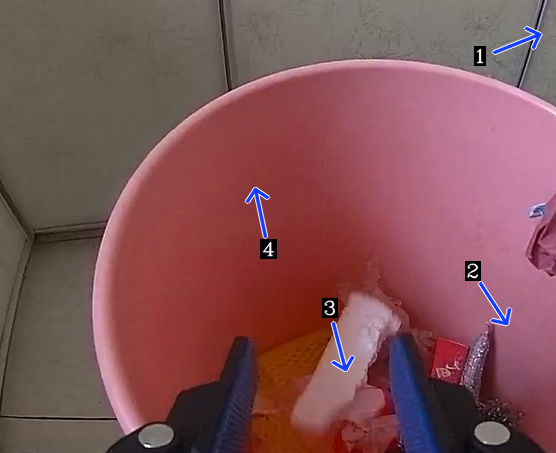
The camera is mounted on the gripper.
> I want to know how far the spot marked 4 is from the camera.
22.7 centimeters
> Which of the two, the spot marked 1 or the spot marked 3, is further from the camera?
the spot marked 1
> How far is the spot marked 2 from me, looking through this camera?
25.7 centimeters
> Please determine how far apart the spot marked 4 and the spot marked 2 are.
17.3 centimeters
